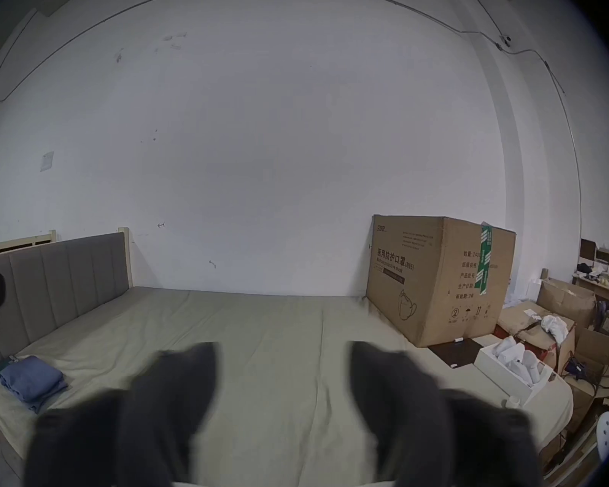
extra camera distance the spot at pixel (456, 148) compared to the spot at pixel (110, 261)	367 mm
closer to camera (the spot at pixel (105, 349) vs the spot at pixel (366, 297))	the spot at pixel (105, 349)
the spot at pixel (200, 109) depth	1036 mm
